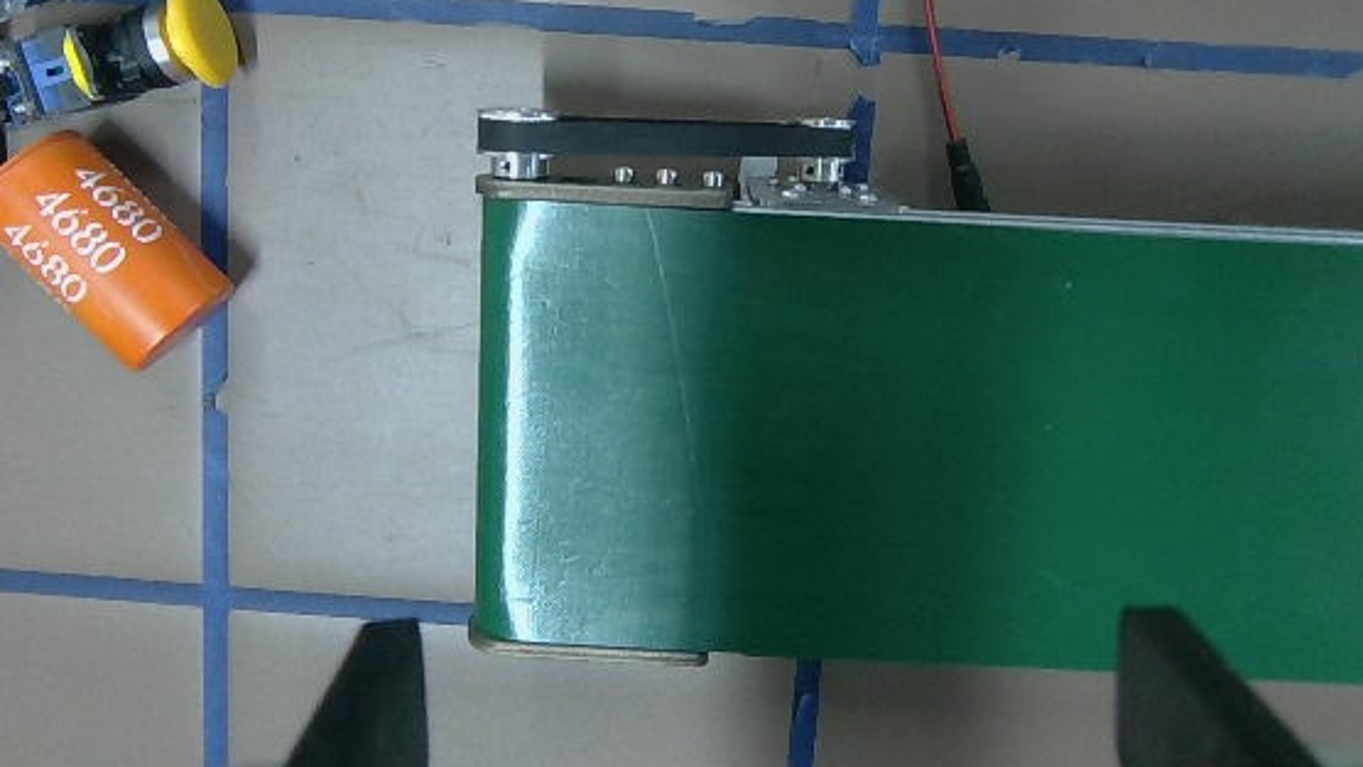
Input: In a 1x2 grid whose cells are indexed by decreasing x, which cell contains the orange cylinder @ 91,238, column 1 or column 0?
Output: column 1
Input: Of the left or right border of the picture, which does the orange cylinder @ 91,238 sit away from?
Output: right
